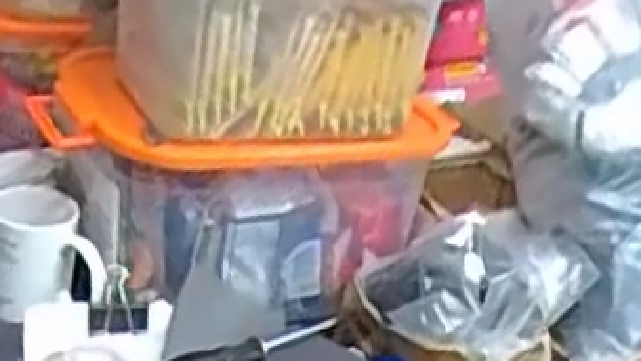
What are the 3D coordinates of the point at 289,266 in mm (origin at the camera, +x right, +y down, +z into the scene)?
(-28, 76, 1071)

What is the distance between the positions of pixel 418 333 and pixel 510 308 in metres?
0.08

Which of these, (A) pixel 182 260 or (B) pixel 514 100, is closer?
(A) pixel 182 260

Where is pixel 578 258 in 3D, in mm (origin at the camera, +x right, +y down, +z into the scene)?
(225, 69, 1068)

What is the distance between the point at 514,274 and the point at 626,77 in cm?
23.8

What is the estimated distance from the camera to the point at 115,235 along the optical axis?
1033 mm

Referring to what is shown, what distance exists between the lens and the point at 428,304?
98.5 cm

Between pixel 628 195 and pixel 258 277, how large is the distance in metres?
0.33

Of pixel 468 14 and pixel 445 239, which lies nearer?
pixel 445 239

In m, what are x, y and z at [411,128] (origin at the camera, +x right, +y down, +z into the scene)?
(0.079, -0.045, 1.059)

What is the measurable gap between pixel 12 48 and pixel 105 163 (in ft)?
0.78

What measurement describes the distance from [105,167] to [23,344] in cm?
16.4

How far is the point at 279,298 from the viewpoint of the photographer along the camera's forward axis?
1094 millimetres

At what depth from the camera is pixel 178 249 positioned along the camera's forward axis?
40.44 inches

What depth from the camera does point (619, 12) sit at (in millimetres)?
1102

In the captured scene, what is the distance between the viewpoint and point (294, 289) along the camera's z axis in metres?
1.09

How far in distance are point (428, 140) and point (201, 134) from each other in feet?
0.73

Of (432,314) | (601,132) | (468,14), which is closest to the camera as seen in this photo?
(432,314)

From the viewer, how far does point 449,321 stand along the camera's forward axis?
0.99m

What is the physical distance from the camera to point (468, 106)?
142.3 centimetres

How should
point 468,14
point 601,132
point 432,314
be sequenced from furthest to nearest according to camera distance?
point 468,14, point 601,132, point 432,314

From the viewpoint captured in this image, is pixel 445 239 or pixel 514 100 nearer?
pixel 445 239

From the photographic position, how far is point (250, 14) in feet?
2.99
